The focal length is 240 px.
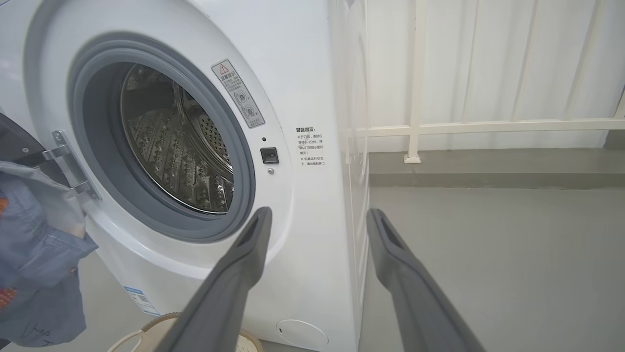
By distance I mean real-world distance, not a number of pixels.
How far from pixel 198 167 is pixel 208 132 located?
114 millimetres

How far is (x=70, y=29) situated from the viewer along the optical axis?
30.4 cm

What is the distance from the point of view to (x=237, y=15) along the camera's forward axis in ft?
0.755

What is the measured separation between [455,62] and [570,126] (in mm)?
548

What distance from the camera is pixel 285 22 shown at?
0.223m

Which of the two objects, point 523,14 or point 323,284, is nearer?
point 323,284

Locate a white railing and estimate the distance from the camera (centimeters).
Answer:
(464, 126), 105.5 centimeters

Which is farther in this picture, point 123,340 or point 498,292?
point 498,292

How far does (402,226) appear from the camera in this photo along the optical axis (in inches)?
35.02

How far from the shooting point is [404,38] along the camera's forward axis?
987mm

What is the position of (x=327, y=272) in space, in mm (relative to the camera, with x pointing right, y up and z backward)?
(27, -121, -376)

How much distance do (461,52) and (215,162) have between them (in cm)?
106.5

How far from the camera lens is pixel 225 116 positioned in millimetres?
307

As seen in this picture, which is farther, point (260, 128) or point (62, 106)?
point (62, 106)

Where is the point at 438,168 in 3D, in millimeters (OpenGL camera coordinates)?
(589, 123, -1097)

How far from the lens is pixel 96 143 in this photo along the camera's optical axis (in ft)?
1.375

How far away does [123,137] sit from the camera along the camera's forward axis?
18.76 inches

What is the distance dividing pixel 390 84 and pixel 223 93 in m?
1.002
